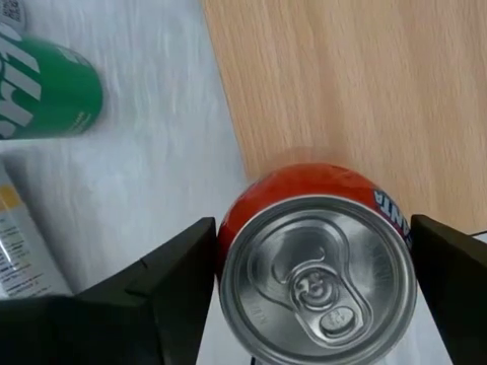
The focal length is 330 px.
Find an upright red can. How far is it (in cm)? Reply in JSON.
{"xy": [315, 268], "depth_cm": 9.1}
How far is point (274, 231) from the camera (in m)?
0.091
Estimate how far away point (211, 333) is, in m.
0.273
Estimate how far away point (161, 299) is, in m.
0.065
